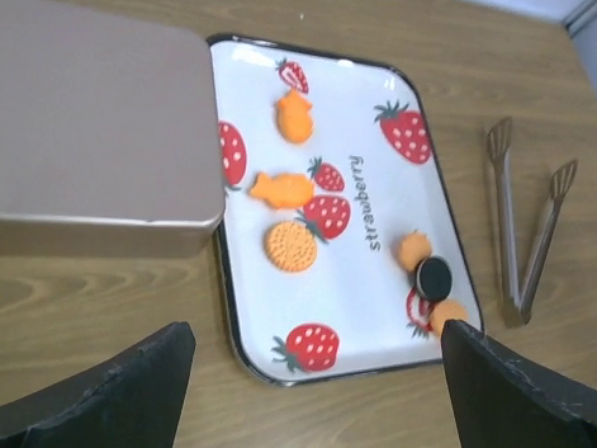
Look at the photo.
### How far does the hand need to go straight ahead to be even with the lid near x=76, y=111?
About 0.224 m, forward only.

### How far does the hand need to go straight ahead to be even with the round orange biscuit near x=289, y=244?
About 0.223 m, forward only.

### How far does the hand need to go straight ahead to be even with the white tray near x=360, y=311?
About 0.189 m, forward only.

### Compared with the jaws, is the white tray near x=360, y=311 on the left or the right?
The white tray near x=360, y=311? right.

